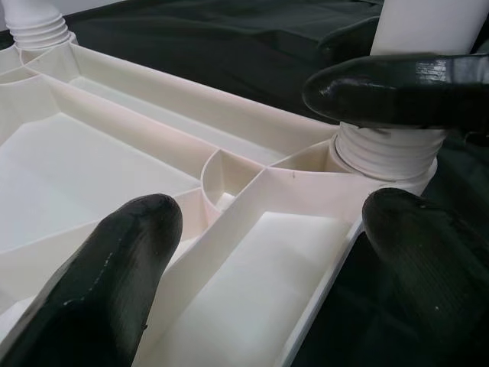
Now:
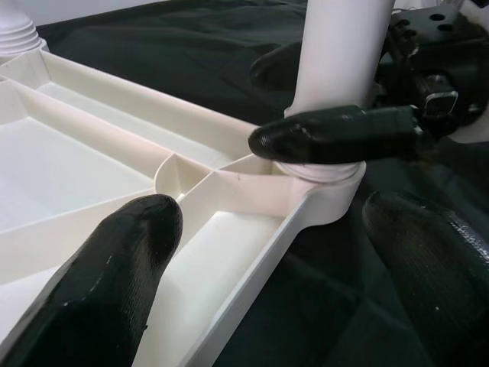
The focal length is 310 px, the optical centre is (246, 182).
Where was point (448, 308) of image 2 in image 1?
on the gripper
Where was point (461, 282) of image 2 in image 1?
on the gripper
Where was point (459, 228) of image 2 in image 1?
on the gripper
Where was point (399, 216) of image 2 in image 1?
on the gripper
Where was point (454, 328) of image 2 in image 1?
on the gripper
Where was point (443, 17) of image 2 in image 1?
out of view
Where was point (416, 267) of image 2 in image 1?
on the gripper
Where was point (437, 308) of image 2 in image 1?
on the gripper
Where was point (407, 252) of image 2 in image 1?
on the gripper
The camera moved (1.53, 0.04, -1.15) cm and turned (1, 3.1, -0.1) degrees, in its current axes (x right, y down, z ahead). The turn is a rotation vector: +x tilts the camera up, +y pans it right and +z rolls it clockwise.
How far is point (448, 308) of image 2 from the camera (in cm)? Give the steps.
In image 1: it moves with the camera, so can't triangulate
Depth ~ 6.4 cm
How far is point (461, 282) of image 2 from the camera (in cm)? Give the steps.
In image 1: it moves with the camera, so can't triangulate
Depth ~ 6.2 cm
